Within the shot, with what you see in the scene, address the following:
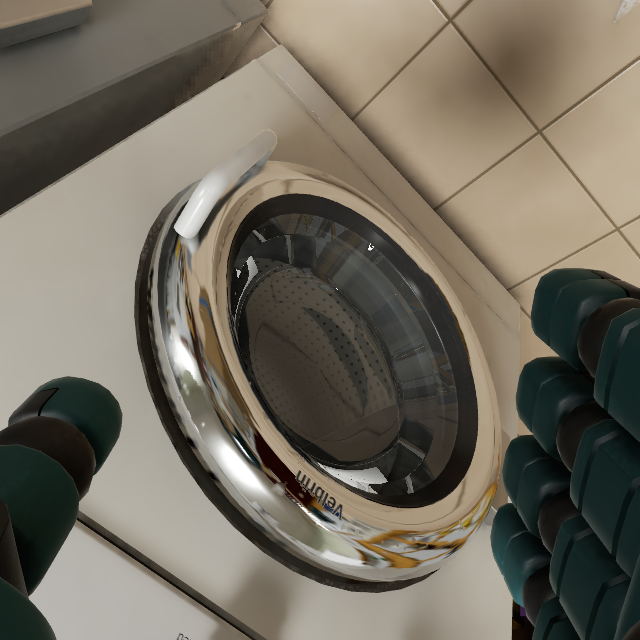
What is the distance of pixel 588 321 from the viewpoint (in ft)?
0.42

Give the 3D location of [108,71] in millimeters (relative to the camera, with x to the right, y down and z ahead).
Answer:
(-197, -231, 489)

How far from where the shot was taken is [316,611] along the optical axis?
398 mm

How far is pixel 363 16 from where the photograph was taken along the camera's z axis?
760 mm

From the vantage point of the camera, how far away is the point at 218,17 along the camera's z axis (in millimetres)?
667

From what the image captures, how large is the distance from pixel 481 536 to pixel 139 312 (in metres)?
0.43

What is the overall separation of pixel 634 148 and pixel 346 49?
44.5cm

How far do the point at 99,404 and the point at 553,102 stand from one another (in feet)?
2.60

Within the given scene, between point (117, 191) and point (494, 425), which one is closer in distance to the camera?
point (117, 191)

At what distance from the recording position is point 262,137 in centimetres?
47.7

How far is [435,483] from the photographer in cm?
51.8

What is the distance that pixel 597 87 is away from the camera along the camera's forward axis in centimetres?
72.7

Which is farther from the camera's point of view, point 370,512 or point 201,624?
point 370,512

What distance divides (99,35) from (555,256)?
2.440ft

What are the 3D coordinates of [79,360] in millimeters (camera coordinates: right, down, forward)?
(-167, 28, 366)

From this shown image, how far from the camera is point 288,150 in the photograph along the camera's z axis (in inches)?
26.41

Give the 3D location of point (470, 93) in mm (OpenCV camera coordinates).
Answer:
(223, -336, 779)

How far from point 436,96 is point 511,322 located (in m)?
0.39

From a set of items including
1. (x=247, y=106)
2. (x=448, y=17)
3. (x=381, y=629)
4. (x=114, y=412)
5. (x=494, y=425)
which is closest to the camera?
(x=114, y=412)

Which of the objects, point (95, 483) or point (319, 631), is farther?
point (319, 631)

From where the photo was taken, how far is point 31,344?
35.0 cm

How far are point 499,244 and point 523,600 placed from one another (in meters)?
0.82

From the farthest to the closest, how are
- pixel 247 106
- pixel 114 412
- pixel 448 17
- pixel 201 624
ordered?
1. pixel 448 17
2. pixel 247 106
3. pixel 201 624
4. pixel 114 412
